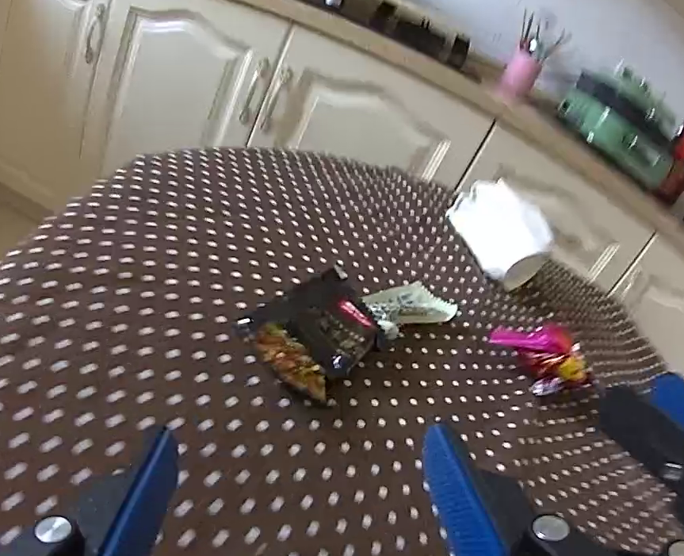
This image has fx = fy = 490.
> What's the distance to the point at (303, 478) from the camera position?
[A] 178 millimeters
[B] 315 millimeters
A
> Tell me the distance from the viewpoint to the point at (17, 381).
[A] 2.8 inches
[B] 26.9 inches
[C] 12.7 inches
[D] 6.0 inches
D
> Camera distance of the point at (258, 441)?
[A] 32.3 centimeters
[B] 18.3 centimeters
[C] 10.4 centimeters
B
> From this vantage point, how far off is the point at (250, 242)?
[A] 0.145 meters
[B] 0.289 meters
B
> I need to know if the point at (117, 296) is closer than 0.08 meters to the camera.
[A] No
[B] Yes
A
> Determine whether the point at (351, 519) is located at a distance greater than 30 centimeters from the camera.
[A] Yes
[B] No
B
